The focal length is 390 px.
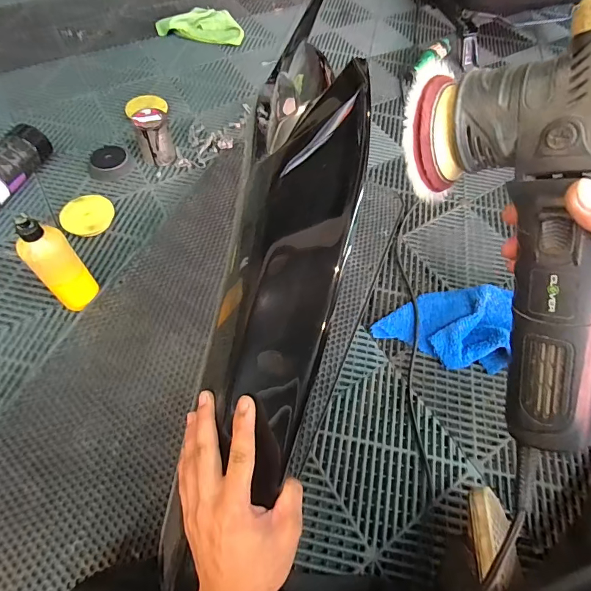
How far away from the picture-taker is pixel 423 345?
694mm

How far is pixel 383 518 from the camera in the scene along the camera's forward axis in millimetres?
579

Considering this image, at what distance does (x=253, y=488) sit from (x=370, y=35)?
1.35m

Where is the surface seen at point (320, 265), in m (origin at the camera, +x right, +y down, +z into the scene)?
(0.022, -0.027, 0.330)

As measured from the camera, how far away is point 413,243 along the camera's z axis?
820 mm

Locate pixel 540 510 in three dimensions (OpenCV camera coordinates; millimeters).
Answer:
(356, 308, 587)

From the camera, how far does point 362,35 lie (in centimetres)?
120.4

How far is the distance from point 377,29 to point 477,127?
125.3cm

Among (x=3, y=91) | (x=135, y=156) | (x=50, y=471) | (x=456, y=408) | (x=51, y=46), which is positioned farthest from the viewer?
(x=51, y=46)

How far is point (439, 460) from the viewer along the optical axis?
0.62 m

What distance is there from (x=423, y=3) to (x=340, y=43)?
1.628 ft

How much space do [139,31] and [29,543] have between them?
1289mm

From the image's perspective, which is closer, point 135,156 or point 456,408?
point 456,408

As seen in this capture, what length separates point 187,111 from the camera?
1003mm

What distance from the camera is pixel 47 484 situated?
1.876 ft

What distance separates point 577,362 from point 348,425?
41.6 centimetres

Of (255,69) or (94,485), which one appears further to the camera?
(255,69)

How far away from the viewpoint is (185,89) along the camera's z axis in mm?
1041

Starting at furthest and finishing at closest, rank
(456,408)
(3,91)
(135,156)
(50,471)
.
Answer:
1. (3,91)
2. (135,156)
3. (456,408)
4. (50,471)

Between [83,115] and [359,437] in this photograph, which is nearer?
[359,437]

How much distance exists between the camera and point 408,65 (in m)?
1.14

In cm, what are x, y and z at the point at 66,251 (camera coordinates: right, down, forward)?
(-35.5, -7.2, 62.0)

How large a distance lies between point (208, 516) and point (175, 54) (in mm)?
1207
